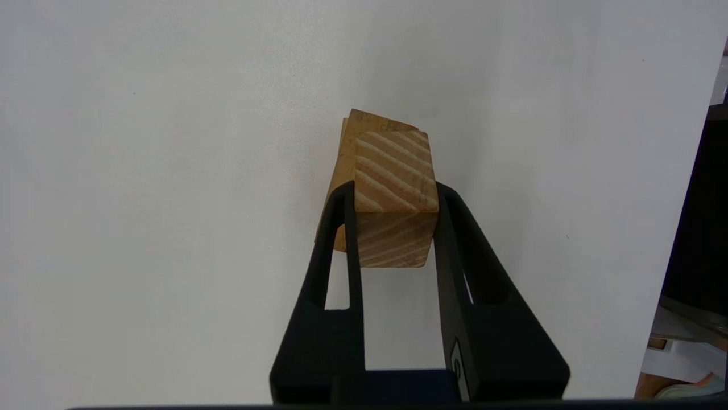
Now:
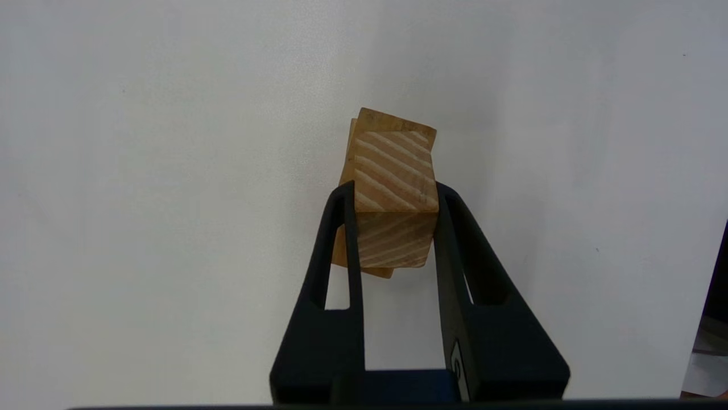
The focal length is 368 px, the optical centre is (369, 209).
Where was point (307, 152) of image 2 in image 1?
[303, 148]
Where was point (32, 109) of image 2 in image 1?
[48, 107]
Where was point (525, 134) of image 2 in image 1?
[502, 133]
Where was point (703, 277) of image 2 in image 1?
[661, 263]
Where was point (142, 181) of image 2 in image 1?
[150, 174]
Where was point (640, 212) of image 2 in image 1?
[606, 204]
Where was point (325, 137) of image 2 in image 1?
[319, 135]
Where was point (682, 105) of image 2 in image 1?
[643, 108]
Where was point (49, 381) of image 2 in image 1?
[64, 360]
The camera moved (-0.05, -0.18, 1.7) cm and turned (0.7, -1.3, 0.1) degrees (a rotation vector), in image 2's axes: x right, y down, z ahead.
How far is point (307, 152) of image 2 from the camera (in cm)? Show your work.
In image 1: (303, 148)
Lens distortion: small
Corrected for the turn = (303, 148) rotated by (-0.7, 1.3, -0.1) degrees = (312, 153)
Parallax in x = 312 − 307 = 5 px, too small to triangulate
Estimated depth ≈ 17.4 cm
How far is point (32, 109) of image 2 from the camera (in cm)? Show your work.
In image 1: (48, 107)
Lens distortion: small
Corrected for the turn = (48, 107) rotated by (-0.7, 1.3, -0.1) degrees = (63, 114)
Parallax in x = 63 − 32 = 31 px
Pixels from centre = 63 − 369 = -306 px
Depth = (focal length × move right − pixels from centre × move ahead) / parallax = (368 × (-0.05) − (-306) × 1.7) / 31 = (-18.4 − (-520.2)) / 31 = 501.8 / 31 = 16.2 cm
